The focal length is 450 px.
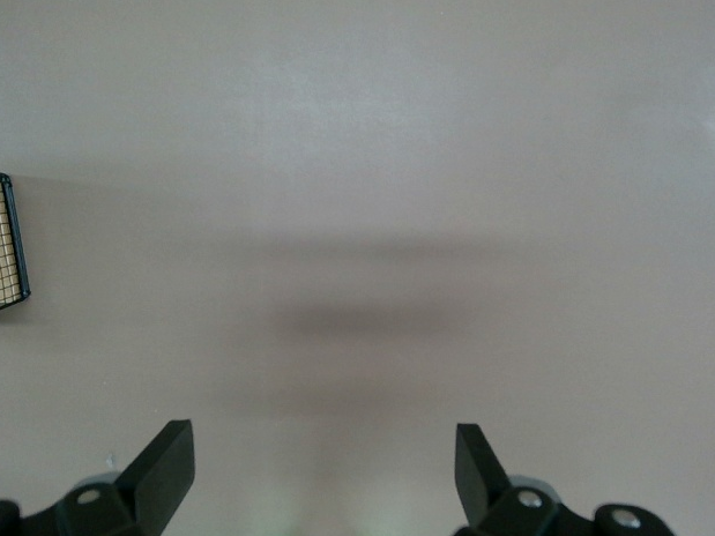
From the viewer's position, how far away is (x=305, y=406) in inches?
24.24

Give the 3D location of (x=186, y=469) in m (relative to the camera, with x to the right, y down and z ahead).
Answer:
(-0.056, 0.066, 0.145)

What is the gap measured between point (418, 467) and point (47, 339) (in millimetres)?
539

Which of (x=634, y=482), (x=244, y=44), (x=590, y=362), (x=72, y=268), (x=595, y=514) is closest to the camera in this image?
(x=595, y=514)

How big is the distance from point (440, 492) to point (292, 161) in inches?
20.22

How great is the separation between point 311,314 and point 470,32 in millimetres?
392

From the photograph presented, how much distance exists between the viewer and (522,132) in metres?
0.543

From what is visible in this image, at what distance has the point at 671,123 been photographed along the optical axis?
544mm

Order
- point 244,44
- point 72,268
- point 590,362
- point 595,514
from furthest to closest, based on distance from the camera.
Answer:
point 590,362 > point 72,268 > point 244,44 > point 595,514

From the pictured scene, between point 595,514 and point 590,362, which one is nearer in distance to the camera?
point 595,514

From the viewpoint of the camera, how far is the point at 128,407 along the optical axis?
61.2cm

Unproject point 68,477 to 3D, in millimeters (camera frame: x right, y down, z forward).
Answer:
(-414, 301, 633)

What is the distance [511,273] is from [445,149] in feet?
0.594

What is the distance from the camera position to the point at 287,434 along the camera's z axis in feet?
2.050

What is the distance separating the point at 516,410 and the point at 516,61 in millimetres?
456

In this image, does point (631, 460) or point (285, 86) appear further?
point (631, 460)

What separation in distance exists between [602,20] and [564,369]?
43.9cm

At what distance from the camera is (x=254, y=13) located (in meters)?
0.509

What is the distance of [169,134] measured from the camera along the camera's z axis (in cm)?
53.6

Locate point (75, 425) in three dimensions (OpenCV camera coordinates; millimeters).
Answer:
(-393, 220, 616)

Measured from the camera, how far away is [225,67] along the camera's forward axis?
1.710 ft

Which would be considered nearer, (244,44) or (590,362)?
(244,44)

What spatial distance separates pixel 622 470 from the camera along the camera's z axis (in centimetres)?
64.9
